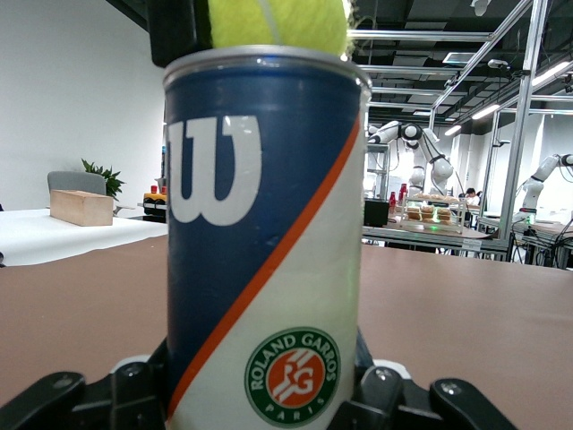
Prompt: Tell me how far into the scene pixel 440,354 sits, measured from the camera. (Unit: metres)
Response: Around 0.383 m.

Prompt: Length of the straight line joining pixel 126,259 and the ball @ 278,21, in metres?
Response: Around 0.670 m.

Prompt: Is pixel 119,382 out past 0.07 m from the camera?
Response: Yes.

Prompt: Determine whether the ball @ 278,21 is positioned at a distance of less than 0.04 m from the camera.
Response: No.

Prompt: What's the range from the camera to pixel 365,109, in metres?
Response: Around 0.103 m.

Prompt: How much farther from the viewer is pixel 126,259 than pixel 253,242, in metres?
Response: Around 0.577 m.

